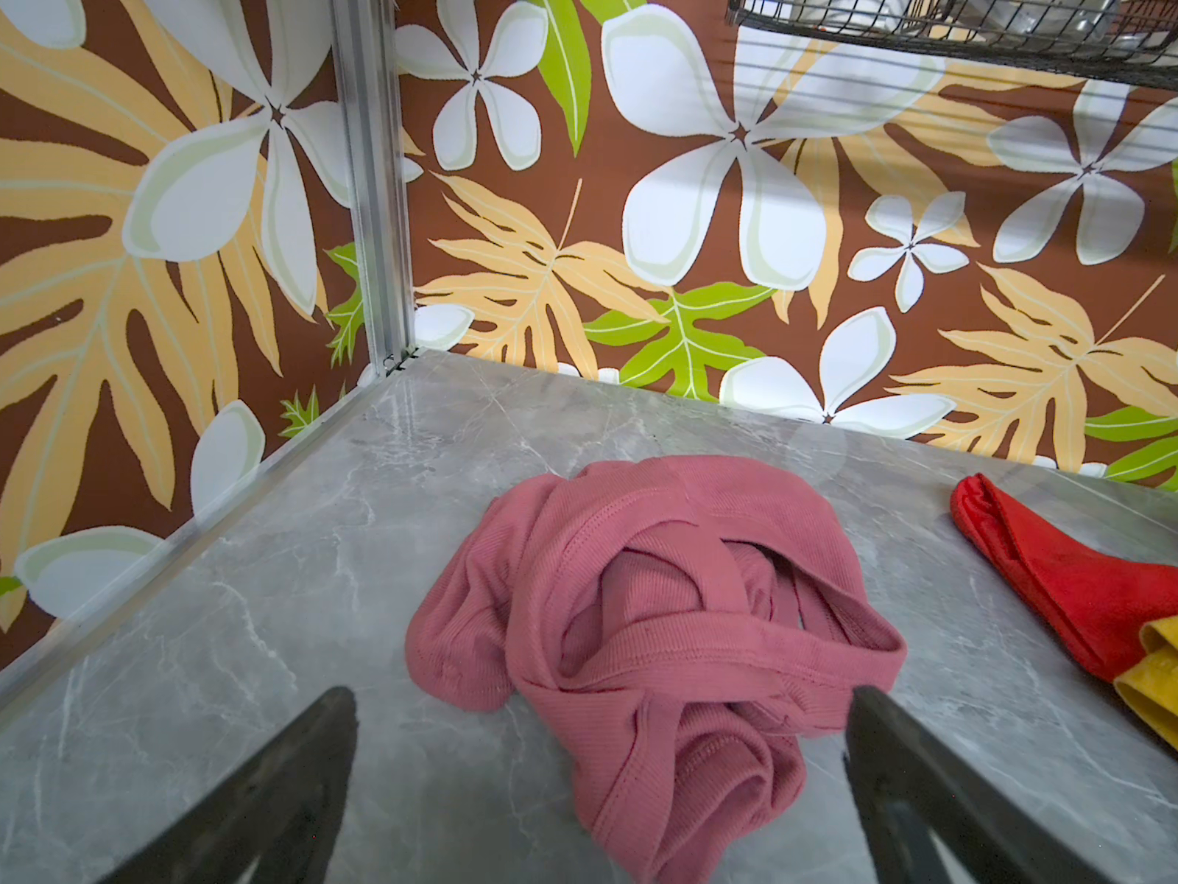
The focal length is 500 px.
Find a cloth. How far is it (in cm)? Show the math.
Pixel: (649, 594)
Edges: (508, 491), (799, 751)
Apparent size = sqrt((799 - 508)^2 + (751 - 491)^2) = 390 px
Physical size: about 18.3 cm
Distance from the camera = focal length * physical size / apparent size = 500 * 18.3 / 390 = 23.5 cm
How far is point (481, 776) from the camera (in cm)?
20.4
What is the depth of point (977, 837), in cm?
6.4
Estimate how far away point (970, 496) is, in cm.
38.0
